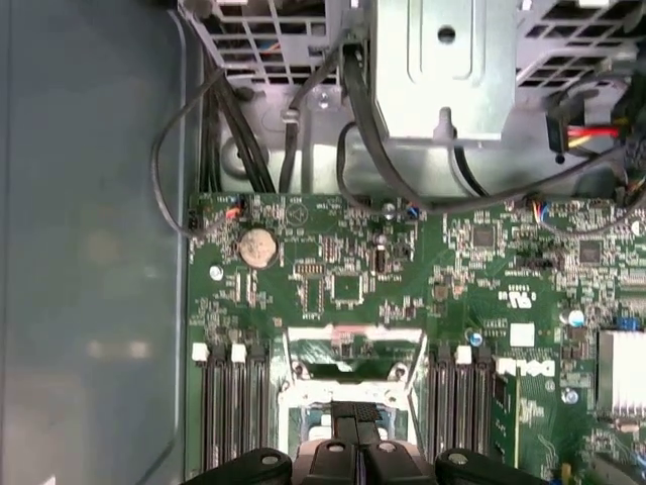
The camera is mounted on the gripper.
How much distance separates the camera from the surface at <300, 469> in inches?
~4.0 inches
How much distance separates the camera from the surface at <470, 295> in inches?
~8.6 inches
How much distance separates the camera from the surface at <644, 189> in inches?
~8.2 inches
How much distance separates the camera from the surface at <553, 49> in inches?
~7.1 inches
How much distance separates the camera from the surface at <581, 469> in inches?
~8.5 inches
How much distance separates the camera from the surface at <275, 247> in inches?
~8.5 inches
